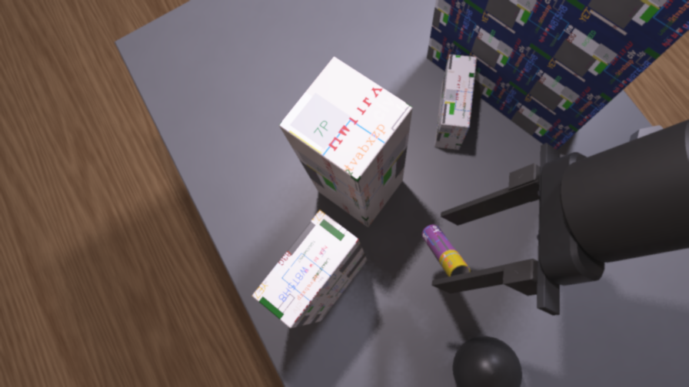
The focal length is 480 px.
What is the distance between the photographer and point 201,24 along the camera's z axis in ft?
2.10

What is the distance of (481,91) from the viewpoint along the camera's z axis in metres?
0.57

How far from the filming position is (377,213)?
54.8 cm

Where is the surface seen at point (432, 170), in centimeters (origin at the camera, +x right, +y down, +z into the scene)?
(10.4, -2.8, 56.7)

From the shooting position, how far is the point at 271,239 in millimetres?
564

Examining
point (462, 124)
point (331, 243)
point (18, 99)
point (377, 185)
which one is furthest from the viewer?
point (18, 99)

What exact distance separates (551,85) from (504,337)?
266mm

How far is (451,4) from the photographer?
0.47 metres

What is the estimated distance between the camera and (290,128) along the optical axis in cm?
36.1

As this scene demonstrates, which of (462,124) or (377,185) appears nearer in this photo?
(377,185)

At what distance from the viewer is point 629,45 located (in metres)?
0.35

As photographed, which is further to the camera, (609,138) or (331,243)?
(609,138)

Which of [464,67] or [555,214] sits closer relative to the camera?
[555,214]

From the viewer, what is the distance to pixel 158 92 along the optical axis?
2.036 ft

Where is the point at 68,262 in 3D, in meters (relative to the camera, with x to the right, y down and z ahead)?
(-0.713, 0.178, 1.245)

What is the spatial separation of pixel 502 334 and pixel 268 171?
0.32 m

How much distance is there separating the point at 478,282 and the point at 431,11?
1.272ft

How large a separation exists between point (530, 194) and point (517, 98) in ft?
0.63

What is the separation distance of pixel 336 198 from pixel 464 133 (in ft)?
0.51

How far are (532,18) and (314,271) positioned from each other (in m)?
0.28

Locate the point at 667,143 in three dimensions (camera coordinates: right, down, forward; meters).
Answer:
(0.169, -0.026, 0.251)

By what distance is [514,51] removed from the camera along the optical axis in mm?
460

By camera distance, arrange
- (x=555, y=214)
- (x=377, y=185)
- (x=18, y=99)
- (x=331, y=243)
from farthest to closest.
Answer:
(x=18, y=99) → (x=377, y=185) → (x=331, y=243) → (x=555, y=214)
